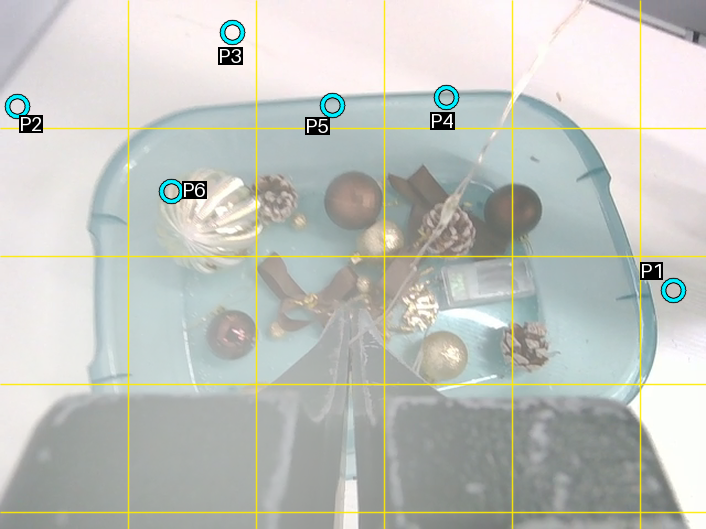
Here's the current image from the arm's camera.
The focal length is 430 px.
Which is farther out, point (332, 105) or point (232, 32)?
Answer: Point (232, 32)
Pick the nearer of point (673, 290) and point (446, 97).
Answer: Point (446, 97)
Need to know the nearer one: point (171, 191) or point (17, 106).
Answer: Point (171, 191)
